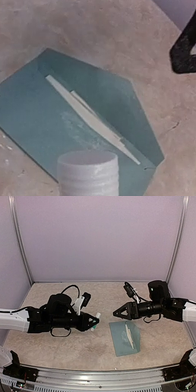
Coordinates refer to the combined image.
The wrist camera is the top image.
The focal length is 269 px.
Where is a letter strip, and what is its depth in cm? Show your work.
Pixel: (94, 118)
Edge pixels: (48, 75), (137, 164)
Span in pixels = √((137 - 48)² + (164 - 75)²) = 126 px
Actual span ≈ 16.2 cm
Depth = focal length × actual span / span in pixels = 269 × 16.2 / 126 = 34.6 cm
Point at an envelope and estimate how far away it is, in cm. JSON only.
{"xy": [42, 115], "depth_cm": 30.6}
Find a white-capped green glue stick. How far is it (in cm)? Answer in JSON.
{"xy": [88, 192], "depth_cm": 7.6}
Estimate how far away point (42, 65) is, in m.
0.344
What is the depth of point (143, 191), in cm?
32.2
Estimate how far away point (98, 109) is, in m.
0.349
